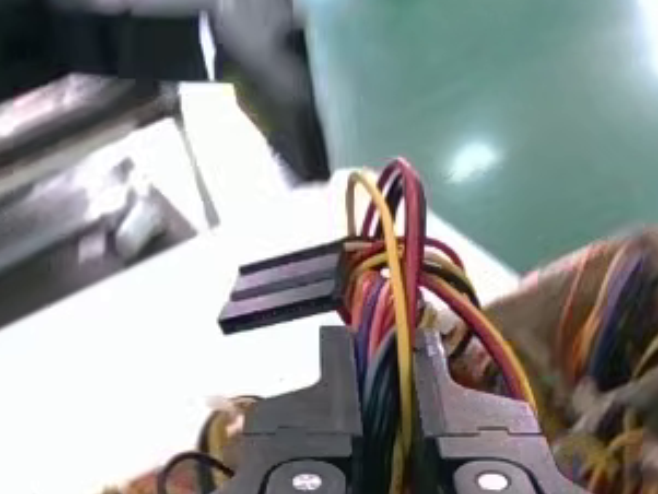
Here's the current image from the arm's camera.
**Question:** Hey, which is nearer the camera, the spot at pixel column 165, row 429 or the spot at pixel column 626, row 272?
**Answer:** the spot at pixel column 626, row 272

**Question:** What's the distance from my viewpoint to the spot at pixel column 551, row 394 (metres)?
**Answer:** approx. 0.494 m

**Question:** Judge whether the spot at pixel column 604, row 429 lies more than 0.69 m away from the camera. (Y/N)
**Answer:** N

**Question:** Where along the depth axis is the spot at pixel column 169, row 442, counting from the camera (metres)?
**Answer:** approx. 0.860 m

**Question:** Which object lies further away from the lens, the spot at pixel column 121, row 27 or the spot at pixel column 632, row 311?
**Answer:** the spot at pixel column 632, row 311

**Question:** Measure the straight-line distance from the spot at pixel column 604, row 429 to the spot at pixel column 626, row 272. Measure in metres.
**Answer:** approx. 0.111 m

